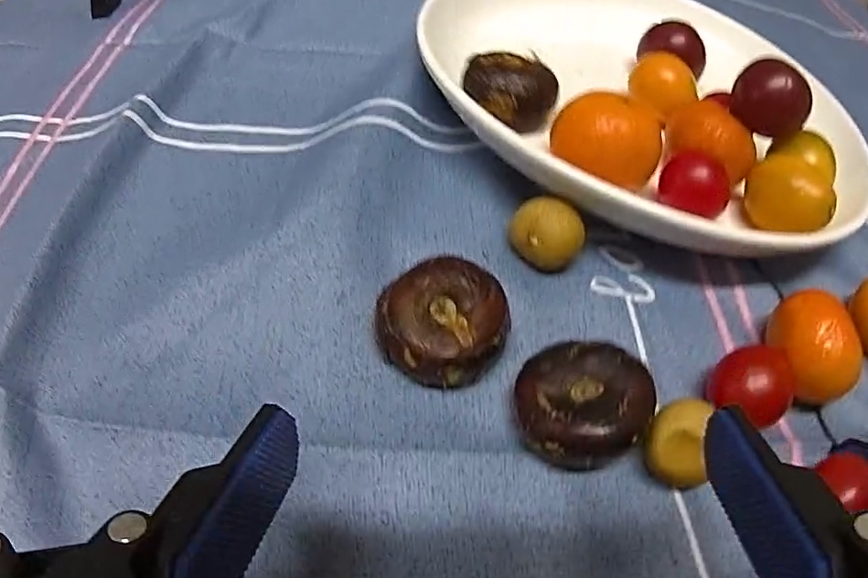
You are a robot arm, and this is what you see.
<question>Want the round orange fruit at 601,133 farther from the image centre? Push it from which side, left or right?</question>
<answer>Left.</answer>
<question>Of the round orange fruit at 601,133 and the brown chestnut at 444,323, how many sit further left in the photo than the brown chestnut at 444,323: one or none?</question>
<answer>None.</answer>
